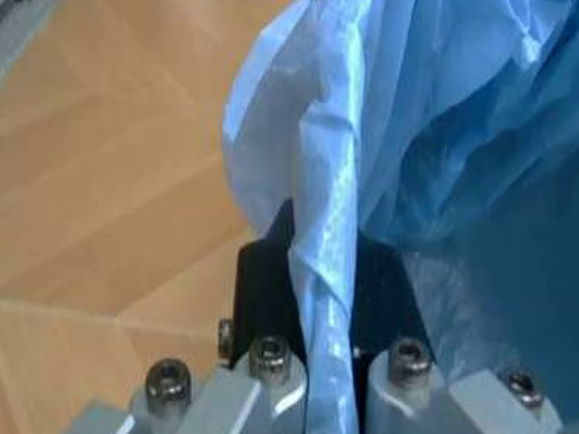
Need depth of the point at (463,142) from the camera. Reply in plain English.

The depth is 7.4 inches.

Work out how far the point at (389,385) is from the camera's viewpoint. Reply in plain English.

I'd say 3.6 inches.

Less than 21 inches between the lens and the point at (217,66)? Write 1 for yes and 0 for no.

0

